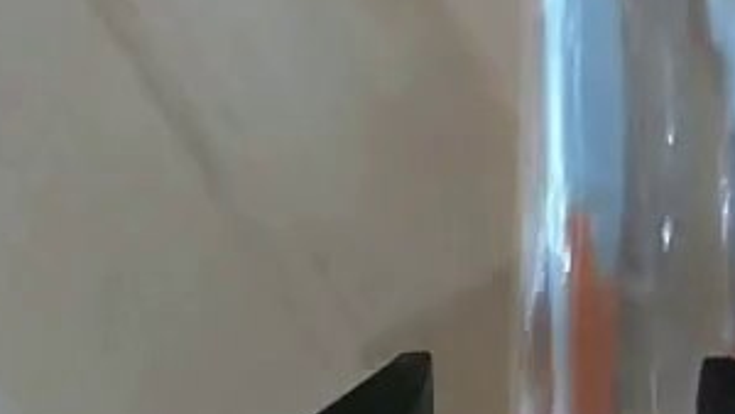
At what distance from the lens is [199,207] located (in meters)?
0.127

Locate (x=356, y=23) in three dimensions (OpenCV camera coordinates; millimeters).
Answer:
(-1, -27, 123)

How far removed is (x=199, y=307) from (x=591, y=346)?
0.202ft

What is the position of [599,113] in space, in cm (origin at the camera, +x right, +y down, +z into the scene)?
(3.6, -1.4, 12.0)

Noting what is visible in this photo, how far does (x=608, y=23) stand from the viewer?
0.119 metres

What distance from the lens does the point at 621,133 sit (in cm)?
12.0

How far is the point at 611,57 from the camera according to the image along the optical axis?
0.119 m

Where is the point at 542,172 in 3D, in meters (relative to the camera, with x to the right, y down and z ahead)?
(0.027, -0.005, 0.121)

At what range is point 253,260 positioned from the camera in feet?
0.414

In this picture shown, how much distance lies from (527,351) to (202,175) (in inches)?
2.24

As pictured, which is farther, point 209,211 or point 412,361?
point 209,211

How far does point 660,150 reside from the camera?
0.391ft

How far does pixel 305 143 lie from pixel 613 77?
0.048 m

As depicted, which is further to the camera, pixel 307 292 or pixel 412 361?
pixel 307 292

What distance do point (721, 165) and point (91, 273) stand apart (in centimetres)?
9.9

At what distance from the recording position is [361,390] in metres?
0.093

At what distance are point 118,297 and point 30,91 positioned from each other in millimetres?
33

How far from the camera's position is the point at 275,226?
126mm

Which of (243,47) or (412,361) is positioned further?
(243,47)

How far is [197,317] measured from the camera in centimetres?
12.7

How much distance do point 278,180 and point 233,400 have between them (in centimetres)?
3.5
